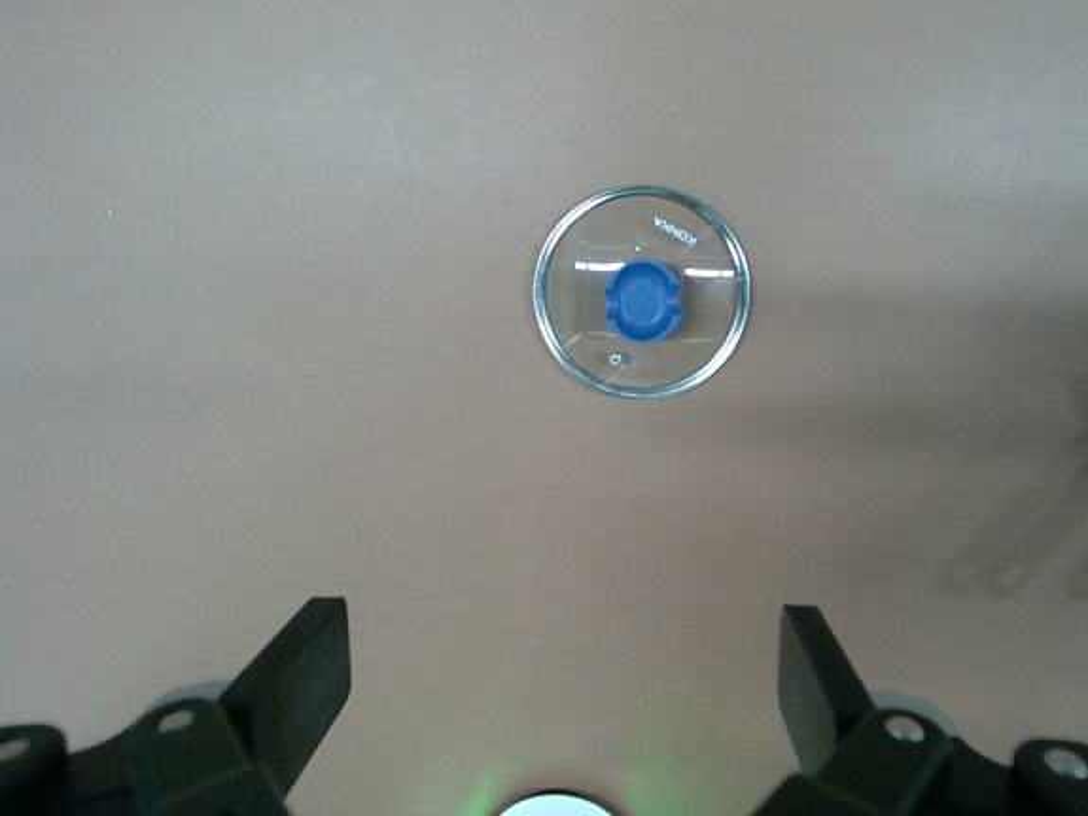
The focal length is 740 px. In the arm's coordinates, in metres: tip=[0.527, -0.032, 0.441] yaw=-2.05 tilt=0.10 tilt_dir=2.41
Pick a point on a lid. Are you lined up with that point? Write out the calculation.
Lid: at (644, 292)
Going straight down, the gripper lands at: (612, 345)
Offset right in the image: about 0.026 m
Offset up in the image: about 0.048 m
Image right, in the arm's axes = (cos(yaw), sin(yaw)) = (cos(-2.05), sin(-2.05)) = (-0.461, -0.887)
Image up, in the arm's axes = (-sin(yaw), cos(yaw)) = (0.887, -0.461)
Move = offset right * image right + offset up * image up = 0.026 * (-0.461, -0.887) + 0.048 * (0.887, -0.461) = (0.031, -0.045) m
Goal = tip + move = (0.527, -0.032) + (0.031, -0.045) = (0.558, -0.077) m
Length of the move = sqrt(0.031^2 + (-0.045)^2) = 0.055 m
Lined up (within 0.02 m)? 0.055 >= 0.02, so no
